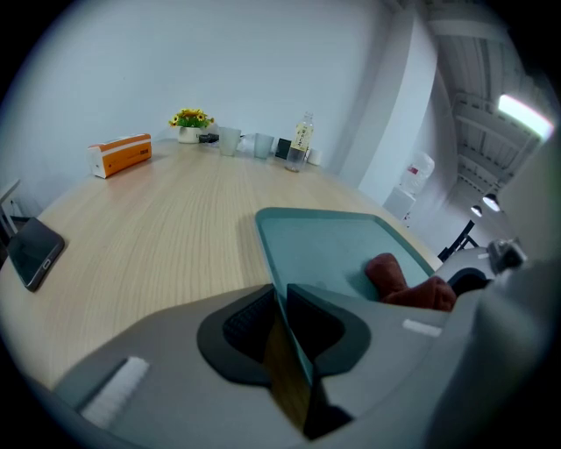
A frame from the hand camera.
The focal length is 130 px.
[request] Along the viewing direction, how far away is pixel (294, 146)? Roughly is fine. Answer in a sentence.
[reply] I'd say 44 centimetres.
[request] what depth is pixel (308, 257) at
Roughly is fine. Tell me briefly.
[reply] Approximately 16 centimetres.
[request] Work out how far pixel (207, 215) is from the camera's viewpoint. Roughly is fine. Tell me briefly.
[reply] Looks like 17 centimetres.
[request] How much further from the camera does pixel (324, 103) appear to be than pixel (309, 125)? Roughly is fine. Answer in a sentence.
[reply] Depth difference is 31 centimetres.
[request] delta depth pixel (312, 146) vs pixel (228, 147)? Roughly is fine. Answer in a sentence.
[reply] It's 46 centimetres farther away.
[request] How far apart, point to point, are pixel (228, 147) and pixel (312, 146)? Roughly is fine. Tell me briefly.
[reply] approx 69 centimetres
